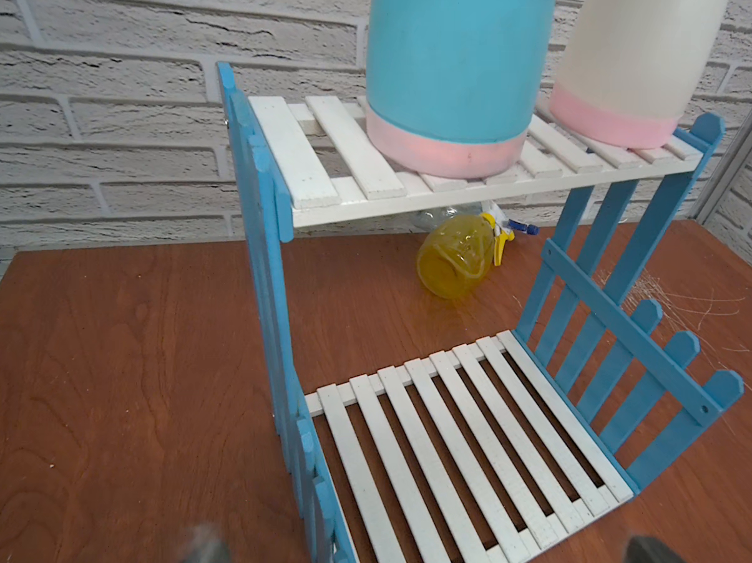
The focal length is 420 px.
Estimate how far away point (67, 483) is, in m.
0.344
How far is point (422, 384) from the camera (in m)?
0.444
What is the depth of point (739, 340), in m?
0.618
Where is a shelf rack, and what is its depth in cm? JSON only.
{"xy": [289, 191], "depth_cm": 17.0}
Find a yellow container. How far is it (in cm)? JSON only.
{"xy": [455, 254], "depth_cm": 54.0}
